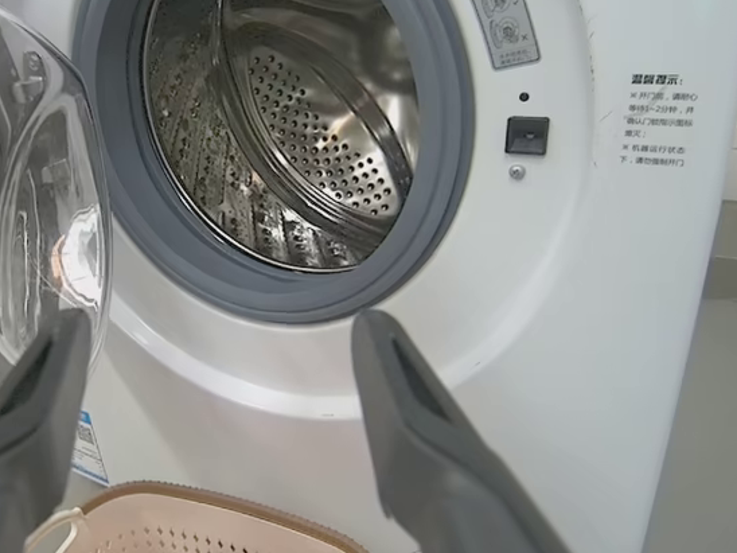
### Which of these two is further from the camera: the spot at pixel (307, 189), the spot at pixel (603, 61)?
The spot at pixel (307, 189).

### Please report the distance between the lens and the spot at pixel (734, 416). Give it in mm.
892mm.

### Estimate the camera's range to the spot at pixel (444, 190). Give it in mm.
429mm.

### distance camera the spot at pixel (679, 250)
Give it in mm.
384mm.

### Give me the range from the camera to the spot at pixel (320, 47). Give it in mm.
708mm.

### The spot at pixel (531, 429) — depth in mm?
465mm.

